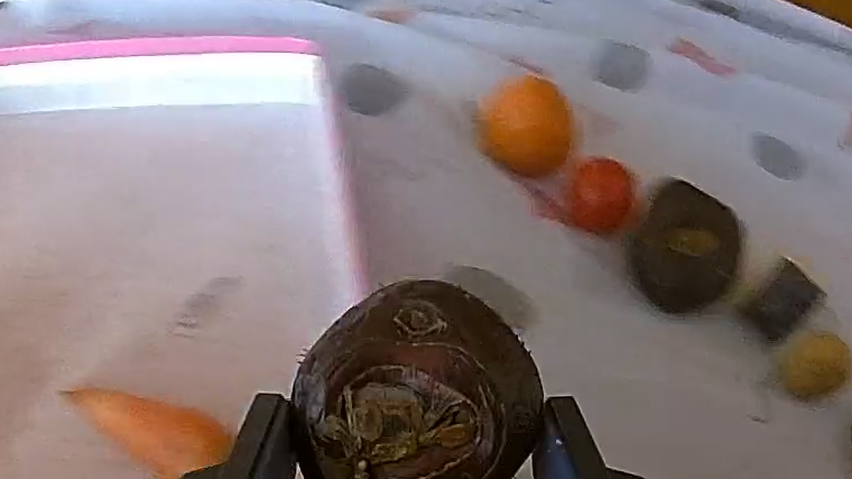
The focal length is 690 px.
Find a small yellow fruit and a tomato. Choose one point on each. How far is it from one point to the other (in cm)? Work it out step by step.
Small yellow fruit: at (814, 364), depth ≈ 21.7 cm
Tomato: at (599, 193), depth ≈ 25.6 cm
Difference across the image ≈ 9.8 cm
Depth difference = 25.6 - 21.7 = 3.9 cm
Straight-line distance = sqrt(difference across the image^2 + depth difference^2) = sqrt(9.8^2 + 3.9^2) = 10.5 cm
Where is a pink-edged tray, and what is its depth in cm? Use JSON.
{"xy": [331, 168], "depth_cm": 22.3}
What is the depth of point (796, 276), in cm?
22.9
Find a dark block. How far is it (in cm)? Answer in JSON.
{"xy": [787, 296], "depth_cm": 22.8}
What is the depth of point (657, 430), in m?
0.203
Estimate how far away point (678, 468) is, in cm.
19.4
